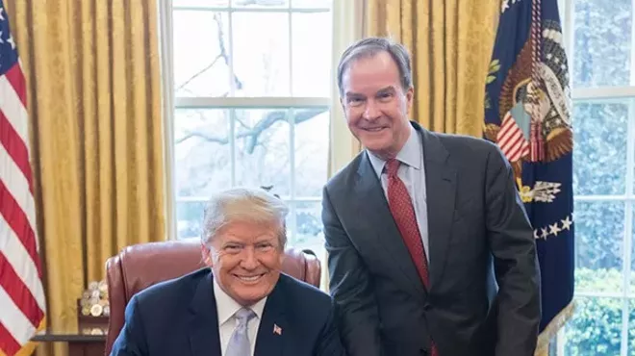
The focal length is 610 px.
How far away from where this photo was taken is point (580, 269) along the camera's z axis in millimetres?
2861

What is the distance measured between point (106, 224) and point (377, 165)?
1.33 meters

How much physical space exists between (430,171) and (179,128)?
160 cm

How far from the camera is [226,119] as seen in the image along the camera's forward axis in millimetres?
2828

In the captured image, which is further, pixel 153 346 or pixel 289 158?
pixel 289 158

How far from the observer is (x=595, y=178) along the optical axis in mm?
2812

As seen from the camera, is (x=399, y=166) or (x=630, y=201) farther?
(x=630, y=201)

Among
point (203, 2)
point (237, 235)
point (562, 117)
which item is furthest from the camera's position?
point (203, 2)

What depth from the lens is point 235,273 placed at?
58.5 inches

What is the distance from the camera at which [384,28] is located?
97.9 inches

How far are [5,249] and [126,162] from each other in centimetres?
55

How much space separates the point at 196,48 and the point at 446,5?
1.13 m

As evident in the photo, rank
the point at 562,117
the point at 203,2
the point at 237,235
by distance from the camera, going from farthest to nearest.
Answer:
the point at 203,2, the point at 562,117, the point at 237,235

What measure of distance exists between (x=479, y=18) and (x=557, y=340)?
149 cm

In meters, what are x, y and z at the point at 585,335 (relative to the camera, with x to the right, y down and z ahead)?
(1.27, 0.75, 2.89)

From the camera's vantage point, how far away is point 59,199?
2.44 meters

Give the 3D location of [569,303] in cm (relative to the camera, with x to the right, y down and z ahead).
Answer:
(99, 49, 239)

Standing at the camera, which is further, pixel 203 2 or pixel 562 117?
pixel 203 2

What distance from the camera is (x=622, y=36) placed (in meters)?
2.76

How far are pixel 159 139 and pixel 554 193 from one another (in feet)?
5.14

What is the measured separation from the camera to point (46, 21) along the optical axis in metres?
2.37

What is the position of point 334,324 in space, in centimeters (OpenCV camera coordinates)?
(4, 38, 158)

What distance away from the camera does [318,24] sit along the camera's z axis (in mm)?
2801
